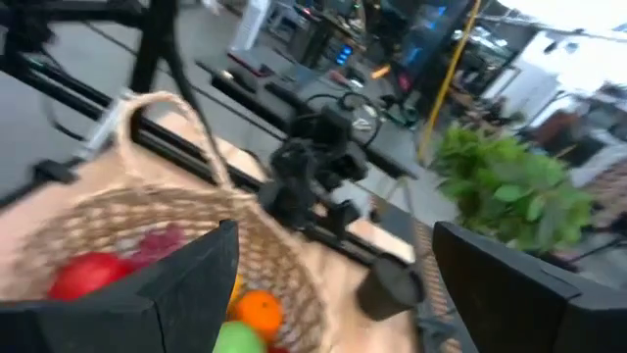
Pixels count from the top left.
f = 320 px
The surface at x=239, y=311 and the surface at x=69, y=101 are 0.555 m apart.
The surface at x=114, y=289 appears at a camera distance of 0.061 m.
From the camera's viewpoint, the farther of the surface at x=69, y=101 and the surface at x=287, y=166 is the surface at x=69, y=101.
